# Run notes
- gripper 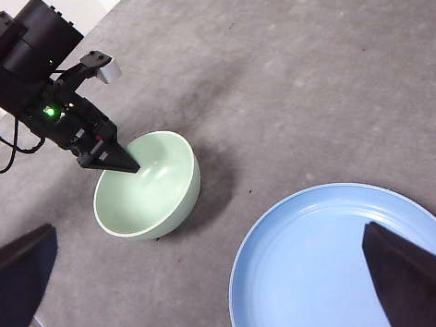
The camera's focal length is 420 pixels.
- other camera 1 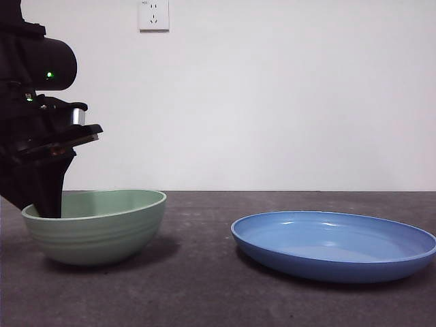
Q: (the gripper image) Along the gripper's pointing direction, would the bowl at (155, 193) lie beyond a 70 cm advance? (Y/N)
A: N
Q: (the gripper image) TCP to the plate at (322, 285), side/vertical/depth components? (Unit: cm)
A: 10.3 cm right, 19.3 cm down and 20.1 cm forward
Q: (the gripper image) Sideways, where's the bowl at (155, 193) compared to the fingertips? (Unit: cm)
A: 6.8 cm left
